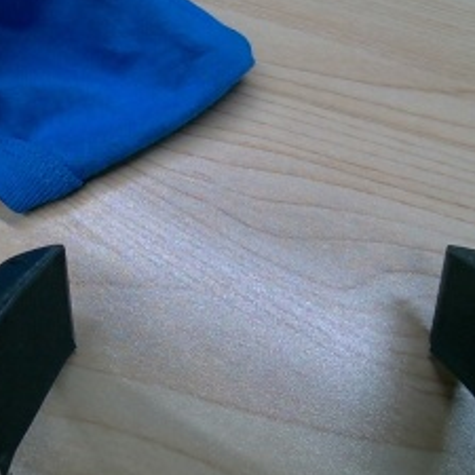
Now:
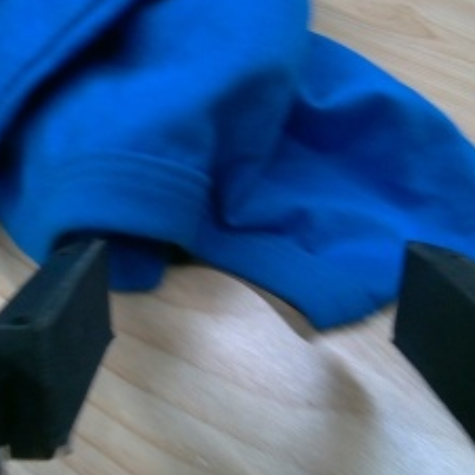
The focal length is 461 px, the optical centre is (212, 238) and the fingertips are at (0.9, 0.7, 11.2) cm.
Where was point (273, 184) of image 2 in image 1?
out of view
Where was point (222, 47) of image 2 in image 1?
out of view
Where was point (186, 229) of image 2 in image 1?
out of view
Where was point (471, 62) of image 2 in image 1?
out of view
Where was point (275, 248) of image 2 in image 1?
out of view
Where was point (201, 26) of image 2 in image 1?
out of view
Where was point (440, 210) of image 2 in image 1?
[146, 68]
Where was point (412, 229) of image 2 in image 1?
[122, 93]
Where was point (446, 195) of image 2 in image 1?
[149, 51]
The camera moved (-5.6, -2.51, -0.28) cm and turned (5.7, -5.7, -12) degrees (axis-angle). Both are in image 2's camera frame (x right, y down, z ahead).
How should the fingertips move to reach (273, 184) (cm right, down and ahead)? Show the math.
In image 1: out of view, so can't triangulate
Depth ~ 13.8 cm
Right of the camera = (x - centre x) * depth / focal length = (273 - 212) * 13.8 / 461 = 1.8 cm
Down from the camera = (y - centre y) * depth / focal length = (184 - 238) * 13.8 / 461 = -1.6 cm
From the fingertips = (right, down, depth) - fingertips = (1.8, -1.6, 13.8) - (0.9, 0.7, 11.2) = (0.9, -2.3, 2.6) cm
Is that point where the fingertips would close? no
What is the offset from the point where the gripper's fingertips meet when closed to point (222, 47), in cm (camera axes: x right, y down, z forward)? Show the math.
In image 1: out of view, so can't triangulate
Depth ~ 11.3 cm
Right of the camera = (x - centre x) * depth / focal length = (222 - 212) * 11.3 / 461 = 0.2 cm
Down from the camera = (y - centre y) * depth / focal length = (47 - 238) * 11.3 / 461 = -4.7 cm
From the fingertips = (right, down, depth) - fingertips = (0.2, -4.7, 11.3) - (0.9, 0.7, 11.2) = (-0.7, -5.4, 0.1) cm
Is that point where the fingertips would close? no
